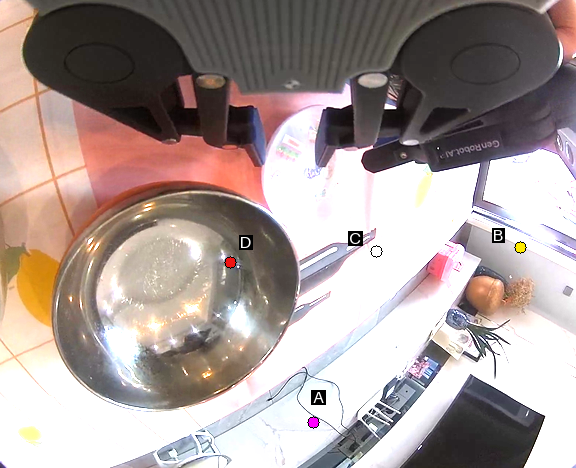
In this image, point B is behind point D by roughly 161 cm.
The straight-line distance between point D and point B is 261 cm.
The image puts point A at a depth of 106 cm.
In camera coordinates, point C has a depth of 34 cm.
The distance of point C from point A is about 112 cm.
